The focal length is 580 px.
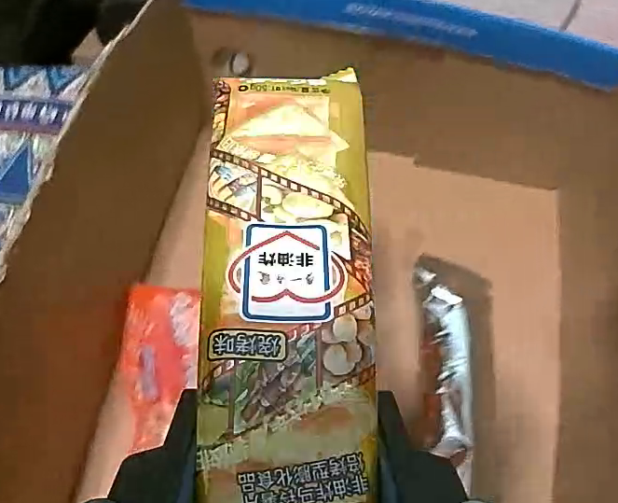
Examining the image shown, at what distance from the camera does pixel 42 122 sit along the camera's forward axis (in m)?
0.333

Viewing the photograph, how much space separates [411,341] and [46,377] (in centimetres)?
16.8

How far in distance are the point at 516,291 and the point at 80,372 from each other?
21.7 centimetres

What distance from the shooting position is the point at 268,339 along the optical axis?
0.342 feet

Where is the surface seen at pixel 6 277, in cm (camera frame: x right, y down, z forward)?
(-9.4, 0.8, 16.1)

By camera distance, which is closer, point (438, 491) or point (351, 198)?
point (438, 491)

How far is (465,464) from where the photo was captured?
223mm

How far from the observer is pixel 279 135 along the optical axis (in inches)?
5.26

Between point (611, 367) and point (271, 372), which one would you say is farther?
point (611, 367)

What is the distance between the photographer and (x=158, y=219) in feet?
0.945

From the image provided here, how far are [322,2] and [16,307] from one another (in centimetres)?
18.1

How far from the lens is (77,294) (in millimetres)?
210

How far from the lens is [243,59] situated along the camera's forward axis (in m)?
0.283

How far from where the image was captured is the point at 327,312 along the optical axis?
108mm

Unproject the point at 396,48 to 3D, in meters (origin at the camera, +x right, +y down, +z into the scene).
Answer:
(0.042, -0.095, 0.257)

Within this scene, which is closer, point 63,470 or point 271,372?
point 271,372

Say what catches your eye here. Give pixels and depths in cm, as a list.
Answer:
- long golden snack pack (287, 376): 10.0 cm
- long gold packet (287, 301): 10.9 cm
- silver bar (447, 367): 24.1 cm
- open cardboard box (408, 21): 24.1 cm
- red packet (157, 357): 23.3 cm

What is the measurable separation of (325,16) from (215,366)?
19.6 cm
